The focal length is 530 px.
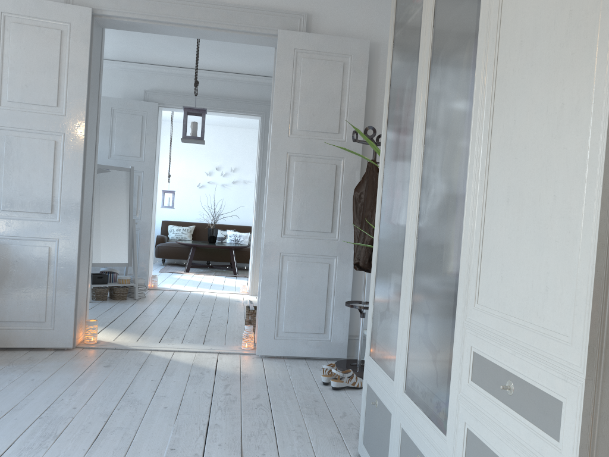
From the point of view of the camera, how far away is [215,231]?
940 cm

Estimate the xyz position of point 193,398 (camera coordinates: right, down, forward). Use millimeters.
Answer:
(-606, 875, 2882)

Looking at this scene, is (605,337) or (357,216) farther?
(357,216)

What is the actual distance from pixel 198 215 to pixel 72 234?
7.10 meters

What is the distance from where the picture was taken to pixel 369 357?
7.40 ft

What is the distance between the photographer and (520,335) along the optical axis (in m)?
1.09

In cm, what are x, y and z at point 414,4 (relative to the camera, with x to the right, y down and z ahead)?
(93, -196, 443)

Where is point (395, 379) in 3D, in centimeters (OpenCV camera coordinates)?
(32, 50, 188)

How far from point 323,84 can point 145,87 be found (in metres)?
3.64

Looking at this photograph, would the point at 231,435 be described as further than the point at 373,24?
No

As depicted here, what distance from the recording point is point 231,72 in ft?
21.8

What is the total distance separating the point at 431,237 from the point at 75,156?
256 centimetres

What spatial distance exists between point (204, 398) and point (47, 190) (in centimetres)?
181

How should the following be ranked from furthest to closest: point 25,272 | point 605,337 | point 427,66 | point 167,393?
point 25,272 → point 167,393 → point 427,66 → point 605,337

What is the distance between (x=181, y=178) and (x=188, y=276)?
2.87 meters

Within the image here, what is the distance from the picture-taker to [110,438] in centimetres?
231

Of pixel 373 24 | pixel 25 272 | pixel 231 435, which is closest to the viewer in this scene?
pixel 231 435

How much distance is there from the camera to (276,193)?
377cm

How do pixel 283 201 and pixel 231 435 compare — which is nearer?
pixel 231 435

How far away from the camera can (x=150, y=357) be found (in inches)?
143

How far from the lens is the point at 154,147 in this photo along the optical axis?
658 centimetres

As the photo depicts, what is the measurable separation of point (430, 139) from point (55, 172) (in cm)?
268

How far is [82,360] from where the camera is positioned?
11.3 ft
